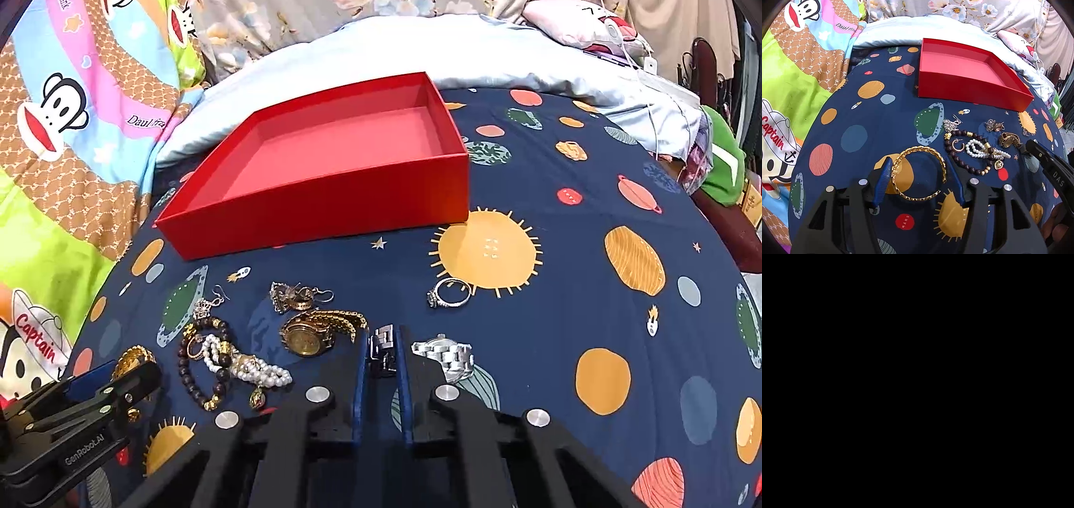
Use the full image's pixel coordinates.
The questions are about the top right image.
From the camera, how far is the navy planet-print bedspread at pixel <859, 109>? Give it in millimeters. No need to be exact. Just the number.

176

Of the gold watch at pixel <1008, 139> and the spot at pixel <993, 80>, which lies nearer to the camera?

gold watch at pixel <1008, 139>

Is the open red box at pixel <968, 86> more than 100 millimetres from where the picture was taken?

Yes

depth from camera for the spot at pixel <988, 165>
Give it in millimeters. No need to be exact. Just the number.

124

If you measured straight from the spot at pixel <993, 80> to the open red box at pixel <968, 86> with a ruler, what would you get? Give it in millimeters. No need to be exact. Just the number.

176

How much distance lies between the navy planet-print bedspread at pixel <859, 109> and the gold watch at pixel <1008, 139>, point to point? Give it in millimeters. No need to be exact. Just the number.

239

